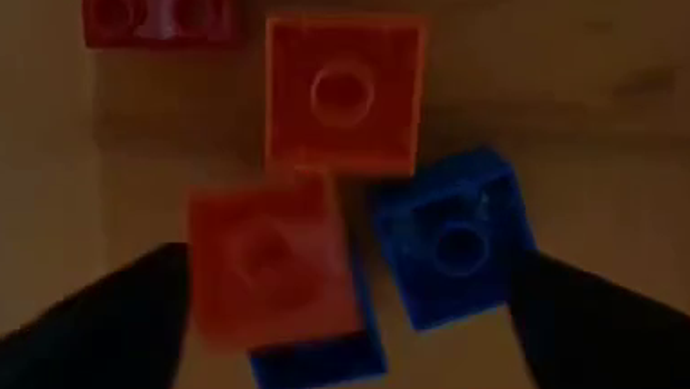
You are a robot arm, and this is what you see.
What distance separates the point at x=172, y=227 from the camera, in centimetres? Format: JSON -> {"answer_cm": 15.4}
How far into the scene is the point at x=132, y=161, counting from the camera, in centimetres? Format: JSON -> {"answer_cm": 14.7}
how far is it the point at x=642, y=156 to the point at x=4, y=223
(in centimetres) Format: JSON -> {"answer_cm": 16.7}
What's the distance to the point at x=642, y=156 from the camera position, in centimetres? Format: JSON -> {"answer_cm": 15.2}
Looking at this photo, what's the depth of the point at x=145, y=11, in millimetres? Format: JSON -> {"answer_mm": 113}
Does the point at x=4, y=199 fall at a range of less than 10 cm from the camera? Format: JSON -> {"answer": false}
